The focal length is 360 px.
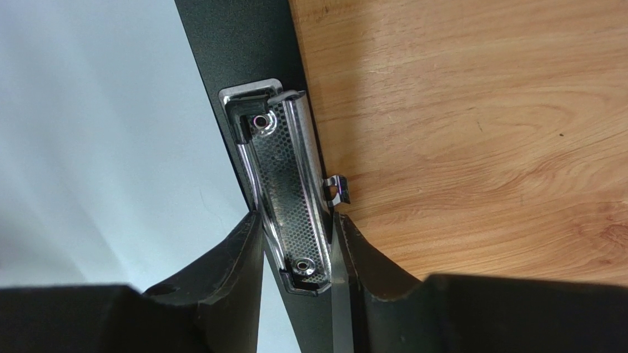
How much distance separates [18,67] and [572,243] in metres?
0.232

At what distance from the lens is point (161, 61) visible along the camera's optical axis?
11.9 centimetres

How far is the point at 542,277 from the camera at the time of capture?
0.568 feet

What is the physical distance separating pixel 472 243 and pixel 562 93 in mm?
70

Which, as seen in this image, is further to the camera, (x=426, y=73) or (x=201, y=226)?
(x=201, y=226)

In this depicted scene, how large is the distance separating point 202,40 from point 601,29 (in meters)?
0.127

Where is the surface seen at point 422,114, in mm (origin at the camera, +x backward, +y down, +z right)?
(-131, -22, 39)

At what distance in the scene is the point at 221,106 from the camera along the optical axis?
5.00 inches

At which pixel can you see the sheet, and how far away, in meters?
[68, 123], 0.130 meters

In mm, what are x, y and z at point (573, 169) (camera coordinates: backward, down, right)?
(-143, -3, 100)

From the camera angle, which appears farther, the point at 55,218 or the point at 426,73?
the point at 55,218

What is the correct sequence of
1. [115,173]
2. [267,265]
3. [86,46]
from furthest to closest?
[267,265] > [115,173] > [86,46]

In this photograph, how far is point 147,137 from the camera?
0.439 ft

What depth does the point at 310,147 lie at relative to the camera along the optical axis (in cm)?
13.0

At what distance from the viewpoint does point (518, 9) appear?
11.3 cm

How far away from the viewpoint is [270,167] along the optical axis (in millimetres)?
134

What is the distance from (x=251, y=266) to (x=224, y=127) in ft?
0.188

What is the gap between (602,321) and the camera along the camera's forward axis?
1.28 inches
